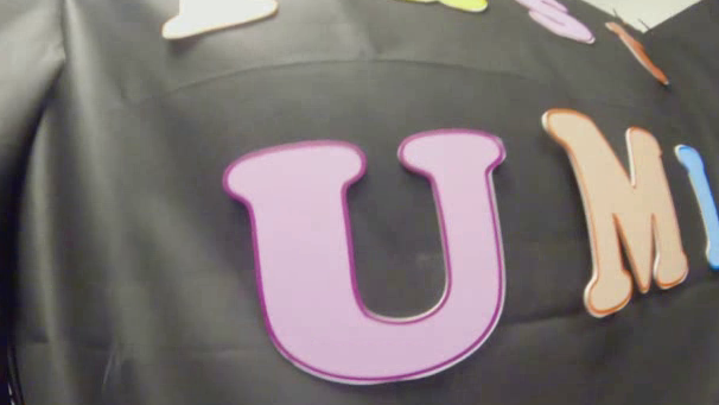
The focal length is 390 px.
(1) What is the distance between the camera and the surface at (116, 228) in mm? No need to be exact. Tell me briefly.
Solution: Roughly 339mm from the viewpoint.
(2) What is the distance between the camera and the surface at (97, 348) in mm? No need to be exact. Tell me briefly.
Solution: Roughly 277mm from the viewpoint.
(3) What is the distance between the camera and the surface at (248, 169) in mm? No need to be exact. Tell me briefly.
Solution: Roughly 404mm from the viewpoint.
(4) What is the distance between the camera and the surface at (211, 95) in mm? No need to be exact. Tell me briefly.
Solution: Roughly 434mm from the viewpoint.
